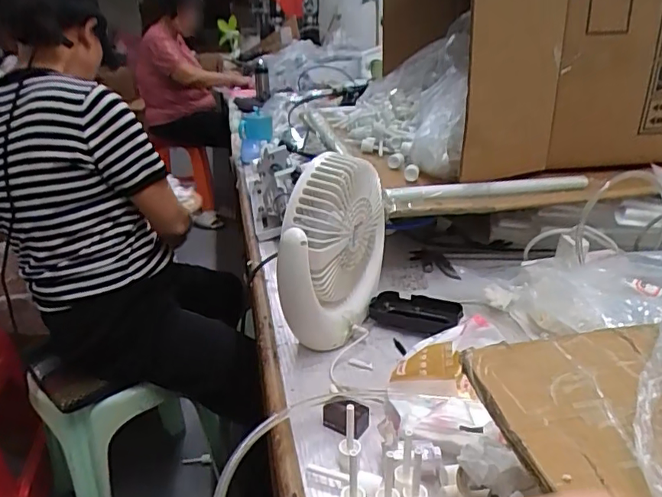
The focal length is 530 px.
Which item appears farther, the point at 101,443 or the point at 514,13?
the point at 101,443

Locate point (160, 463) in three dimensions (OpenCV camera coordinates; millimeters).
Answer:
(-453, 573, 1407)

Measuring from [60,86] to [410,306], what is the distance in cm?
67.9

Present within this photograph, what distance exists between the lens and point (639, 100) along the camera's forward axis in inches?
31.38

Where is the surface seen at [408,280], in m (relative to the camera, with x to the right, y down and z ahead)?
(0.113, 0.046, 0.770)

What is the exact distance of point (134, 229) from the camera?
0.960 m

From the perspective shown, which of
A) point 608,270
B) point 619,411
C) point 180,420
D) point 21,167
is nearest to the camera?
point 619,411

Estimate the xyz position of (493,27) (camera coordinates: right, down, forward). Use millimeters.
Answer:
(205, -280, 668)

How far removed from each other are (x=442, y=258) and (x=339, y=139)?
1.142ft

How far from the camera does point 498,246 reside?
857 millimetres

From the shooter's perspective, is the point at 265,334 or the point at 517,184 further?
the point at 517,184

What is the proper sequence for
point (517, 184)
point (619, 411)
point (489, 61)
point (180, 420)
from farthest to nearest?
point (180, 420) → point (517, 184) → point (489, 61) → point (619, 411)

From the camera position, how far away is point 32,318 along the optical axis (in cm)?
125.1

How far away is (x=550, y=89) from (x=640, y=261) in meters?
0.288

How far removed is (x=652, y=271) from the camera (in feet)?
1.954

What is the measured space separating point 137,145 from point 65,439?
1.895 ft

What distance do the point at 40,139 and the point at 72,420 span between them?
523 mm

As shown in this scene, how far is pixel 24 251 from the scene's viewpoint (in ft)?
3.038

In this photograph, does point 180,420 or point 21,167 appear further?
point 180,420

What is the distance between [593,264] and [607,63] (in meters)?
0.343

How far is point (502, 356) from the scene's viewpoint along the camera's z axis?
0.388m

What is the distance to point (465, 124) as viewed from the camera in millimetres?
726

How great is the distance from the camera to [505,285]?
67.2 cm
